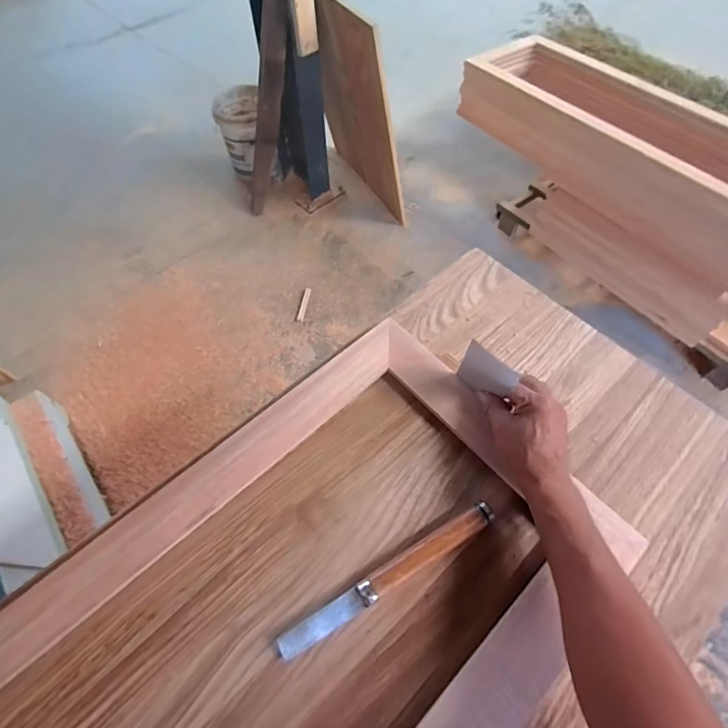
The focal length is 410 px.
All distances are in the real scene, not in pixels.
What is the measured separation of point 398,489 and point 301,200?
1.814m

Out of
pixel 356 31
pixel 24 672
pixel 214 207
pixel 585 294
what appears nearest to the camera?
pixel 24 672

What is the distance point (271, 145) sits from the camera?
5.458 ft

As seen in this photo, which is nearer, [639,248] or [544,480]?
[544,480]

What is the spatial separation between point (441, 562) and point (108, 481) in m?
1.292

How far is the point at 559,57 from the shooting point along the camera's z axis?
1644 mm

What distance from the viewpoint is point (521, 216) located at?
1.736 meters

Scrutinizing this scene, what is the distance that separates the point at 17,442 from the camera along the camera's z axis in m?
1.147

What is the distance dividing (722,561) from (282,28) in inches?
70.62

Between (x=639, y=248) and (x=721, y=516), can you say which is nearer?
(x=721, y=516)

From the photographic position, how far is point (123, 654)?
1.360 ft

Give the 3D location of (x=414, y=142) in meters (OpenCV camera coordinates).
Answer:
(0.278, -1.259, 2.241)

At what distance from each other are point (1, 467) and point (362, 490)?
3.571ft

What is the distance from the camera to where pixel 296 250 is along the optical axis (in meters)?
1.847

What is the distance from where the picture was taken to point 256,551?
46.4 centimetres

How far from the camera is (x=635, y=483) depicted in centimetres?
51.4

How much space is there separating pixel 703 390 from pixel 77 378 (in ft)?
7.685

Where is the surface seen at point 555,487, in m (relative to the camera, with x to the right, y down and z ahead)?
(0.187, 0.119, 0.422)

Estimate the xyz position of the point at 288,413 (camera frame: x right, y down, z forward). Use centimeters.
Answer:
(-9.9, 6.1, 52.2)

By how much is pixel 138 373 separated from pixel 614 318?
190.6cm

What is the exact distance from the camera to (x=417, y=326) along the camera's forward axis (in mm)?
613

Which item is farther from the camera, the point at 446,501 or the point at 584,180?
the point at 584,180

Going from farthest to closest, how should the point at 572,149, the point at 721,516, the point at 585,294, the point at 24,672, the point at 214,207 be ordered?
the point at 214,207 → the point at 585,294 → the point at 572,149 → the point at 721,516 → the point at 24,672
